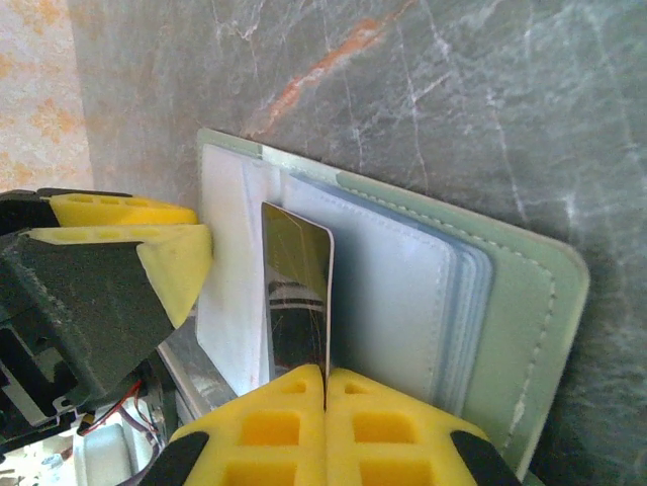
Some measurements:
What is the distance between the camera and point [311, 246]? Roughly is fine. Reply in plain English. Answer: The depth of point [311, 246] is 10 centimeters.
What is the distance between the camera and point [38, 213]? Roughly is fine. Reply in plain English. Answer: The depth of point [38, 213] is 17 centimeters.
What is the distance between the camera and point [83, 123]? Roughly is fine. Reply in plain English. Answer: The depth of point [83, 123] is 58 centimeters.
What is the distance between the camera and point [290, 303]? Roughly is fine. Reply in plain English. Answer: The depth of point [290, 303] is 11 centimeters.
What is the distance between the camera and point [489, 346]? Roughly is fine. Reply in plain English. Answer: The depth of point [489, 346] is 7 centimeters.
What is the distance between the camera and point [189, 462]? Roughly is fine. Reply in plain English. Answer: The depth of point [189, 462] is 6 centimeters.
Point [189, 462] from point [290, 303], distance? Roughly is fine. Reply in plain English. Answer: Measured in 3D, the distance from point [189, 462] to point [290, 303] is 5 centimeters.
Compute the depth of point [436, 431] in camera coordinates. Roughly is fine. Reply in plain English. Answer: The distance between the lens and point [436, 431] is 6 centimeters.
